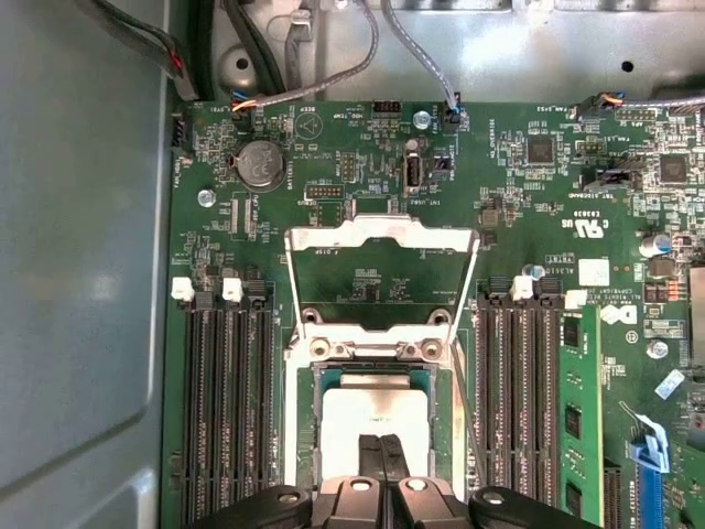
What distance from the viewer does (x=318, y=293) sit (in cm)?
18.9

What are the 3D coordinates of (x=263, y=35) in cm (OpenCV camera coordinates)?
(-4.4, -11.6, 21.4)

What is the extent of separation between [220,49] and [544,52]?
15.8cm

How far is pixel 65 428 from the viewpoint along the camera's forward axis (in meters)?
0.13

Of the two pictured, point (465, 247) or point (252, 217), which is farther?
point (252, 217)

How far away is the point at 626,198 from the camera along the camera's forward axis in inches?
7.43

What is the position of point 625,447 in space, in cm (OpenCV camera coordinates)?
(11.6, 7.6, 18.3)

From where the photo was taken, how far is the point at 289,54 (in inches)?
8.27

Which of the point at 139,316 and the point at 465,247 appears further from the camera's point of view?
the point at 139,316

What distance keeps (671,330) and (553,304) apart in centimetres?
6.0

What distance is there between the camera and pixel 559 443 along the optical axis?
17.8 centimetres

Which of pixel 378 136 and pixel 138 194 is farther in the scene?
pixel 378 136

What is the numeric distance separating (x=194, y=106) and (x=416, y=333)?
140 millimetres

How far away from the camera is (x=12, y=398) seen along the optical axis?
108 millimetres

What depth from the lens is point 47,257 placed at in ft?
0.39

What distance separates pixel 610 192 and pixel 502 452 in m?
0.12

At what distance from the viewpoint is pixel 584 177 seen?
19.0 centimetres
